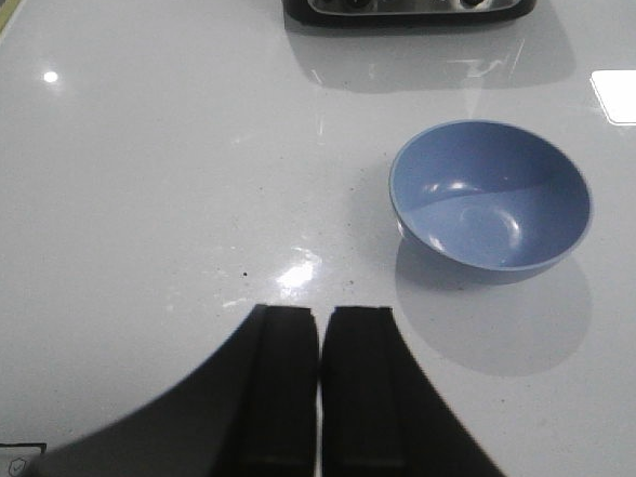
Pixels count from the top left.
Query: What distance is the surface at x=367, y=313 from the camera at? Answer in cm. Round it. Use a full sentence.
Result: The surface at x=367, y=313 lies at roughly 11 cm from the camera.
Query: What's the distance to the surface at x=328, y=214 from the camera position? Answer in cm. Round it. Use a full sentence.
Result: The range from the camera to the surface at x=328, y=214 is 42 cm.
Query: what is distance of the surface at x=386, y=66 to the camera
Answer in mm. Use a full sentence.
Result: In this image, the depth of the surface at x=386, y=66 is roughly 529 mm.
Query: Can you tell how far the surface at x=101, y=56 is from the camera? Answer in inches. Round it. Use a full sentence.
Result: Seen from the camera, the surface at x=101, y=56 lies at a depth of 22 in.
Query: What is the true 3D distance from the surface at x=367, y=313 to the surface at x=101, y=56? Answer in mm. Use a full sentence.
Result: As the crow flies, the surface at x=367, y=313 to the surface at x=101, y=56 is 537 mm.
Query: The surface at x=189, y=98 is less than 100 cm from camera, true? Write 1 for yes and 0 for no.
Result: 1
